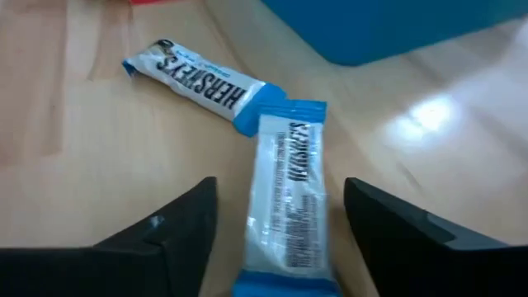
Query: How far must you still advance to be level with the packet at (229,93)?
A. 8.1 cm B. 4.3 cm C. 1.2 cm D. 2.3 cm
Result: B
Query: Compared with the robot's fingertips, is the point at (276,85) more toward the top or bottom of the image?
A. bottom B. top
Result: B
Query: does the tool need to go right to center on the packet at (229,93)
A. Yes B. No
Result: B
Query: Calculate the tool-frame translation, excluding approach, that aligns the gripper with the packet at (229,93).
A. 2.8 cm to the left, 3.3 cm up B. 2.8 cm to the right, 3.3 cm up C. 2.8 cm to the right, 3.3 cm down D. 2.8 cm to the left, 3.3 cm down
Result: A
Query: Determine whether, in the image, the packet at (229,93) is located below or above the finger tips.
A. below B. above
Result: B
